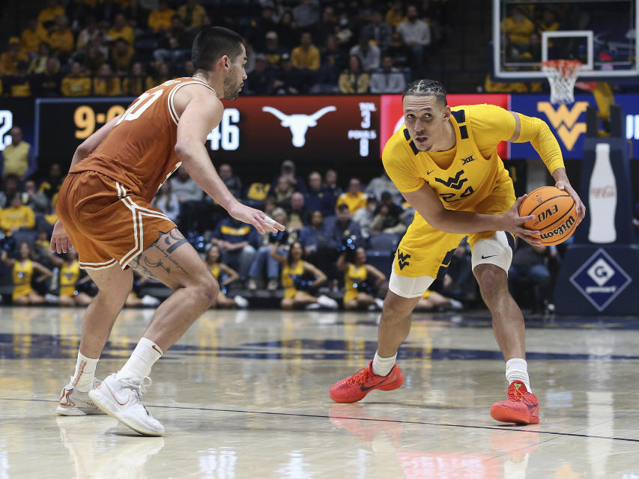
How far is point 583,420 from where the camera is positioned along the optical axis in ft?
16.3

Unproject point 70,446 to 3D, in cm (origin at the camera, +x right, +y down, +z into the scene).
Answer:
(-108, 90, 426)

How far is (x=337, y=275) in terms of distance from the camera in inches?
557

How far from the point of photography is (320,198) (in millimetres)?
15290

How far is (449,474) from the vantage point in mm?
3748

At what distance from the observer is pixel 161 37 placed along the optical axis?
18.0 meters

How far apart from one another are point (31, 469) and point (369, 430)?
1.64m

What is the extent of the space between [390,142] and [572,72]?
27.0 feet

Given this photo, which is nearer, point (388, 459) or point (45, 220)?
point (388, 459)

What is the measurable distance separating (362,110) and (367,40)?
5.91 feet

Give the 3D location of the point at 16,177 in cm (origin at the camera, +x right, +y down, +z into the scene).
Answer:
(-506, -103, 1641)

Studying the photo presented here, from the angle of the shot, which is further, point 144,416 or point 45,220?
point 45,220

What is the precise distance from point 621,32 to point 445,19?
555cm

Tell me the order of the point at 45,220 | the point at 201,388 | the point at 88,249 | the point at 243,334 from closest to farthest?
the point at 88,249, the point at 201,388, the point at 243,334, the point at 45,220

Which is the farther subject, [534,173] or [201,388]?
[534,173]

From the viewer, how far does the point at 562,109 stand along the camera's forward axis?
15.0m

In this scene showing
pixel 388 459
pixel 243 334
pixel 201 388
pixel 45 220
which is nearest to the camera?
pixel 388 459

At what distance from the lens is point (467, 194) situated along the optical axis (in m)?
5.49

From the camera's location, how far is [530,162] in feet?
52.1

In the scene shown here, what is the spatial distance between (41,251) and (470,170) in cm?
1106

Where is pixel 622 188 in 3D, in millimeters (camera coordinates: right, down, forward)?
(3942, -667, 12852)

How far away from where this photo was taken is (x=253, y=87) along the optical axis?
16429 millimetres

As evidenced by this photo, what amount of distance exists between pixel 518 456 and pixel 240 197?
12.1 metres
